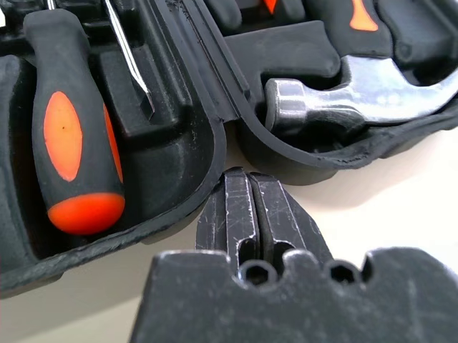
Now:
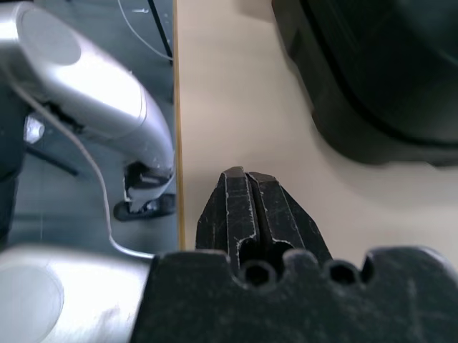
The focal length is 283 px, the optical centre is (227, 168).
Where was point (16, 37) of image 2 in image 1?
out of view
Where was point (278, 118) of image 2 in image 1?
out of view
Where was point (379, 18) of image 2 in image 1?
out of view
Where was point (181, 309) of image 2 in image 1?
on the gripper
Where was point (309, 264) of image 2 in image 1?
on the gripper
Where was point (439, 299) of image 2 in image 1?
on the gripper
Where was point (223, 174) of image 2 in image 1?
on the gripper
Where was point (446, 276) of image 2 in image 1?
on the gripper
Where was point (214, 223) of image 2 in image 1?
on the gripper
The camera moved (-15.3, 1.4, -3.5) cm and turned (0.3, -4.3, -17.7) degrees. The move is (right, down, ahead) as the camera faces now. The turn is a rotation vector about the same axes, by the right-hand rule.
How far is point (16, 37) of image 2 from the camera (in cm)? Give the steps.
Match in image 1: out of view, so can't triangulate
Depth ≈ 24.6 cm
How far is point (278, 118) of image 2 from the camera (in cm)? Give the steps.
Match in image 1: out of view, so can't triangulate
Depth ≈ 14.2 cm
